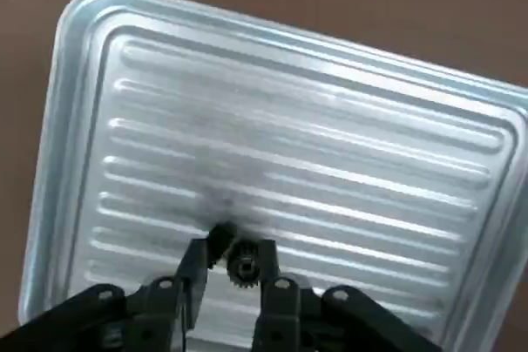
Determine the vertical component, in the gripper camera image, of the tiny dark toothed gear located at x=242, y=265's offset from the gripper's pointing line. (in cm)
=> 1.3 centimeters down
In the left-right direction, how far is the tiny dark toothed gear located at x=242, y=265 from the fingers, in cm?
=> 0.3 centimeters right
Would moving the gripper 0.8 centimeters in its pointing direction leave it still before the tiny dark toothed gear located at x=242, y=265?
a: Yes
b: No
=> a
